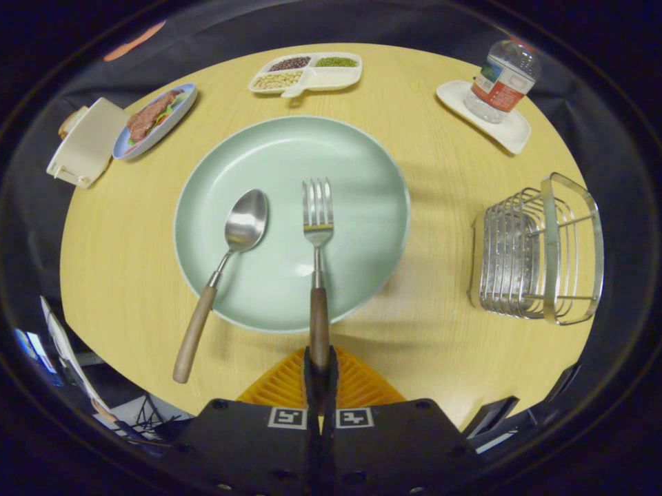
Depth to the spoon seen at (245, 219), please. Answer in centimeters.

Somewhere near 18.0 centimeters.

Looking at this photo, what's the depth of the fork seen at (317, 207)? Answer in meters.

Maybe 0.184 meters.

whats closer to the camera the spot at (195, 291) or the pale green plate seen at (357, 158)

It looks like the spot at (195, 291) is nearer.

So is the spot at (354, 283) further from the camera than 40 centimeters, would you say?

Nope

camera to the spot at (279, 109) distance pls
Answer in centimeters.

About 22.4 centimeters.

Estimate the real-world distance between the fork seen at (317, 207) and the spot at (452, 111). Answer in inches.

About 9.5 inches, straight-line.

